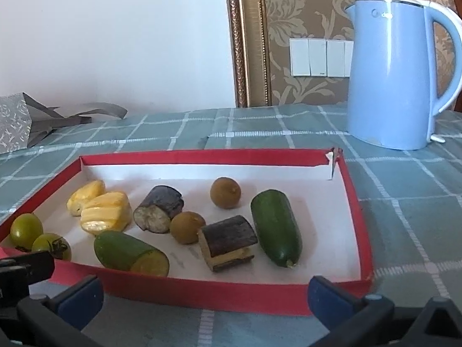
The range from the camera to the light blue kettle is 0.374 m.
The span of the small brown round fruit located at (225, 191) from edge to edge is 0.029 m.
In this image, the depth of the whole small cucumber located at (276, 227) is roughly 0.222 m.
